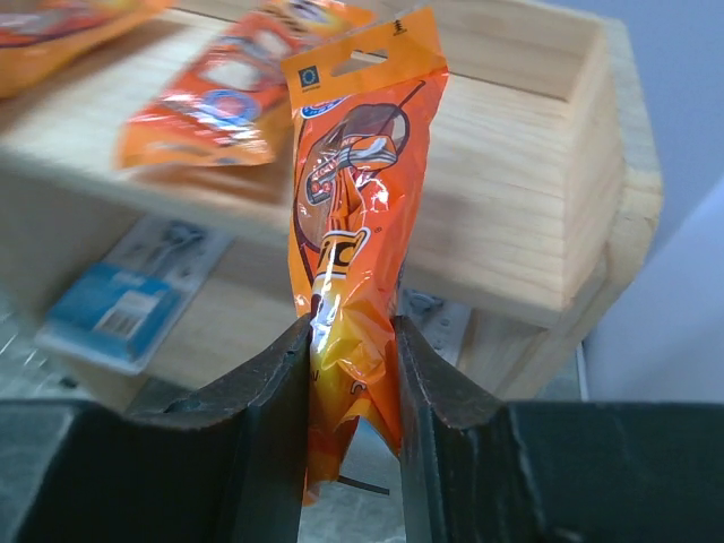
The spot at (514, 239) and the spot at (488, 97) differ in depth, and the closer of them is the spot at (514, 239).
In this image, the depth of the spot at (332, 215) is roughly 0.139 metres.
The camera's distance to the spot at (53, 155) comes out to 0.216 metres.
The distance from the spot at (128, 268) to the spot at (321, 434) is 0.380 metres.
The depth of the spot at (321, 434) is 0.112 metres.
